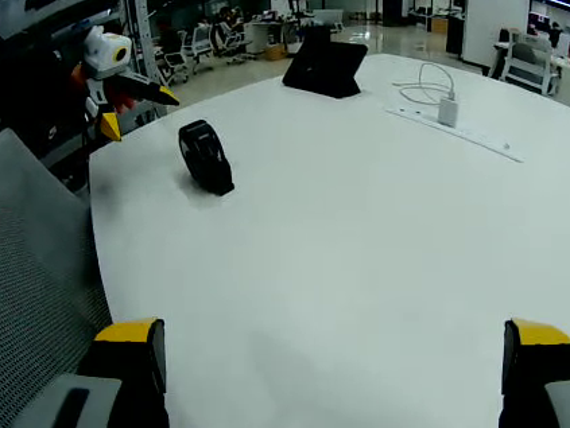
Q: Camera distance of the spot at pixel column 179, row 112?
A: Around 69.8 cm
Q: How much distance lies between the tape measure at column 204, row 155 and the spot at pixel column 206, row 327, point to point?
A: Around 21.6 cm
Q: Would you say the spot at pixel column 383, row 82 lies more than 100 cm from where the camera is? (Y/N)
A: N
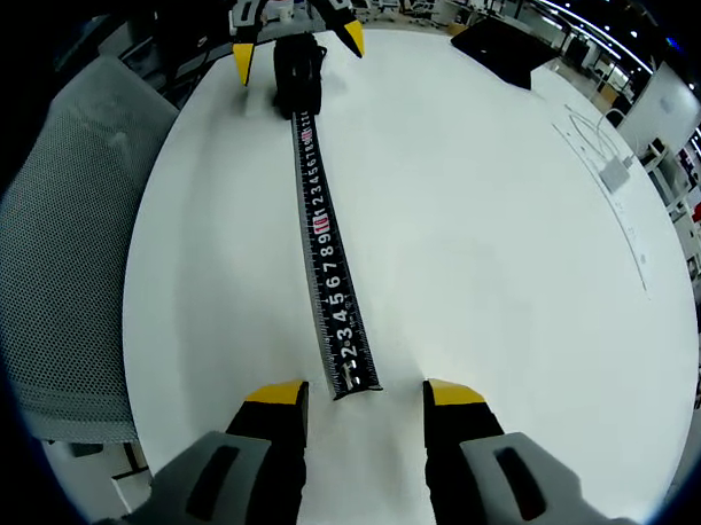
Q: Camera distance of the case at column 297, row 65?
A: Around 16.6 cm
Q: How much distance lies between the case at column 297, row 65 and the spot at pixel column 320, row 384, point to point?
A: Around 25.5 cm
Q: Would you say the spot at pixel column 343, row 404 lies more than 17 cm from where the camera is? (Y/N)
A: N
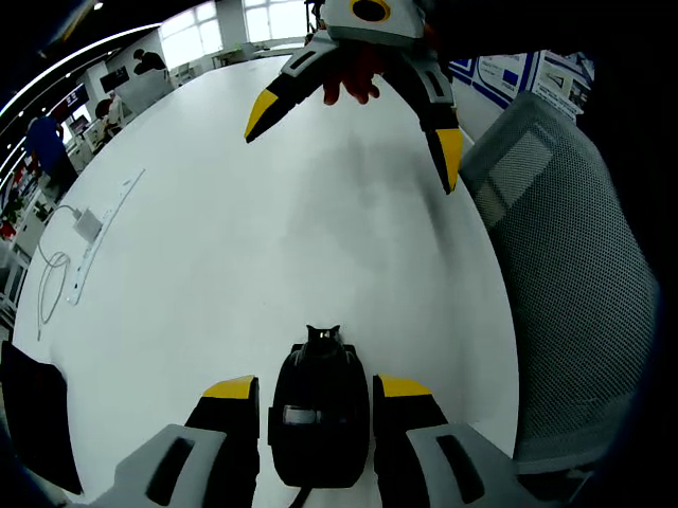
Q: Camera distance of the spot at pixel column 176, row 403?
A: Around 14.1 cm
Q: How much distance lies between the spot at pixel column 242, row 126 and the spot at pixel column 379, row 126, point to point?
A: Around 26.7 cm
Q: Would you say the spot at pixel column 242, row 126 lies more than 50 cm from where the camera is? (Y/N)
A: N
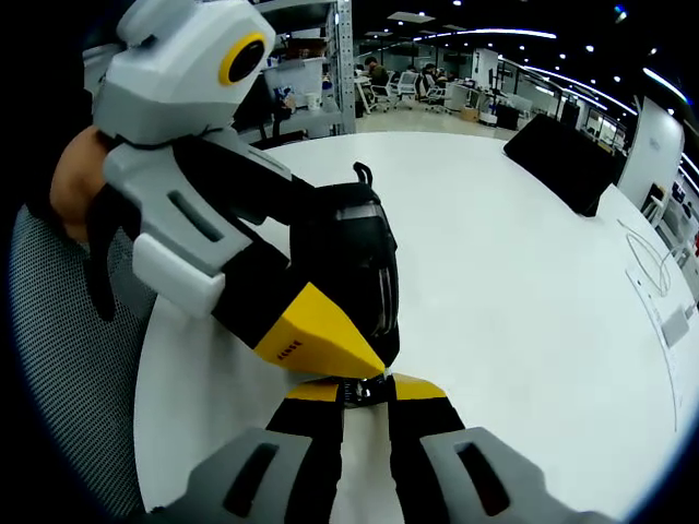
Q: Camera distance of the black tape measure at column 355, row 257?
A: Around 8.4 cm
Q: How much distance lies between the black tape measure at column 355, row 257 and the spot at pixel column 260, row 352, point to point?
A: Around 5.1 cm
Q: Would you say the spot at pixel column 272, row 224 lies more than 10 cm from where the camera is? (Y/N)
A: Y
